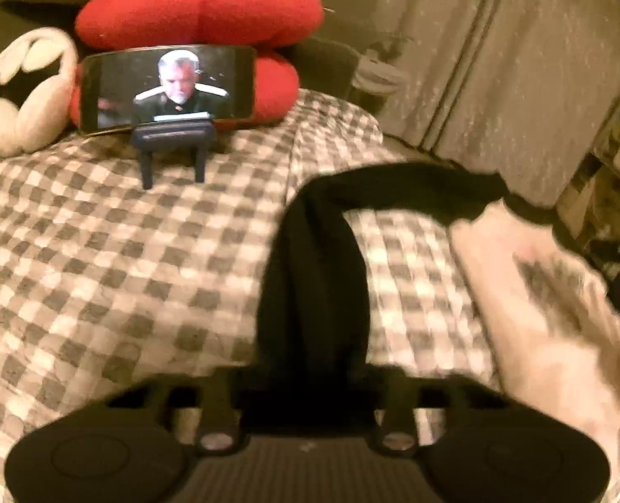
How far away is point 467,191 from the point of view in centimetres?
34.8

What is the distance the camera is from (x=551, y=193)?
1.756 m

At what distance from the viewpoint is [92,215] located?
0.213 meters

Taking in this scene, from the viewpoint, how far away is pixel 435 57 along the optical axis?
4.728 ft

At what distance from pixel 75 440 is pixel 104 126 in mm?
254

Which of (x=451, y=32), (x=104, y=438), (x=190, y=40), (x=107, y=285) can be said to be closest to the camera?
(x=104, y=438)

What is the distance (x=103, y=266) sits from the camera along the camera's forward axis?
0.184m

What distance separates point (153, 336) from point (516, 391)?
9.57 inches

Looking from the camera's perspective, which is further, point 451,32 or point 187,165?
point 451,32

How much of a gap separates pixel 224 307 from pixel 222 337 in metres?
0.021

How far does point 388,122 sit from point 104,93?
5.871 feet

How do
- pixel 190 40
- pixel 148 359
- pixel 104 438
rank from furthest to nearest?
1. pixel 190 40
2. pixel 148 359
3. pixel 104 438

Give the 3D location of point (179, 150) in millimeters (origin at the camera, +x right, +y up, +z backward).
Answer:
(-140, 112, -305)

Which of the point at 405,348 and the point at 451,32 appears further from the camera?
the point at 451,32

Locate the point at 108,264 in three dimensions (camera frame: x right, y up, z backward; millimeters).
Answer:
(-142, -6, -186)

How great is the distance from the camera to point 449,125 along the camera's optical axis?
1.648 m

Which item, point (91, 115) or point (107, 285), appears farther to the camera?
point (91, 115)

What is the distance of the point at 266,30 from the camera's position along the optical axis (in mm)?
317

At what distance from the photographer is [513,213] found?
15.72 inches

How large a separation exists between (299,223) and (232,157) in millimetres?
145

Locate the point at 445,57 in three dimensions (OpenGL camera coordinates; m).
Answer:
(0.773, 1.142, -1.417)

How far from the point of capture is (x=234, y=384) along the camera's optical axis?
0.085 metres

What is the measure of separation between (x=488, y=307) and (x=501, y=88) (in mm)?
1893
